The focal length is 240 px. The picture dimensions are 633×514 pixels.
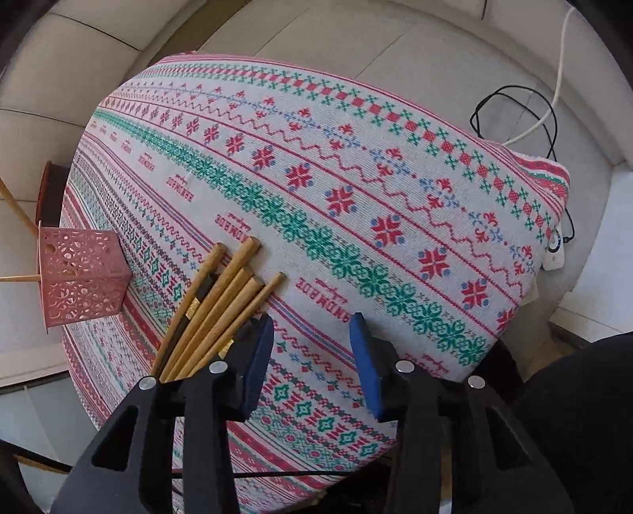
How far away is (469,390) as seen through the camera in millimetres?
62

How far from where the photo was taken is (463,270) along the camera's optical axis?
10.5 centimetres

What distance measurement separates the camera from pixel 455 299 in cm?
10.7

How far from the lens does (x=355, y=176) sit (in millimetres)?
121

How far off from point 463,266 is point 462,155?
58 millimetres

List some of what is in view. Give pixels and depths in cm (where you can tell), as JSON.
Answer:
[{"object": "pink holder", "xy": [81, 279]}, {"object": "white power strip", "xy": [554, 249]}, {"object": "patterned tablecloth", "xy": [356, 198], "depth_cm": 12.1}]

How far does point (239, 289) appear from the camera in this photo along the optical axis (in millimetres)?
146

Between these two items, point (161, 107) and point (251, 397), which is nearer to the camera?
point (251, 397)

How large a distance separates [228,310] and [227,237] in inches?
1.84

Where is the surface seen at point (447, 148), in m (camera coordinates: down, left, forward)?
(-0.059, -0.071, 0.103)

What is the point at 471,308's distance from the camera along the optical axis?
10.4 centimetres

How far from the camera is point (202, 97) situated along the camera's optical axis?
158mm

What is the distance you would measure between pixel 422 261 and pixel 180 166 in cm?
18.6

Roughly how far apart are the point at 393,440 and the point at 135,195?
11.82 inches

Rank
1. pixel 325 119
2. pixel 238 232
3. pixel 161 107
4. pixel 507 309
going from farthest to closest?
pixel 161 107 > pixel 238 232 > pixel 325 119 > pixel 507 309

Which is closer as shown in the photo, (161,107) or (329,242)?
(329,242)

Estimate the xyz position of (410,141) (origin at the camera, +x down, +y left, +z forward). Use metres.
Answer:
(-0.063, -0.051, 0.109)

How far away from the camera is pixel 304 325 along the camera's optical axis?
5.27 inches
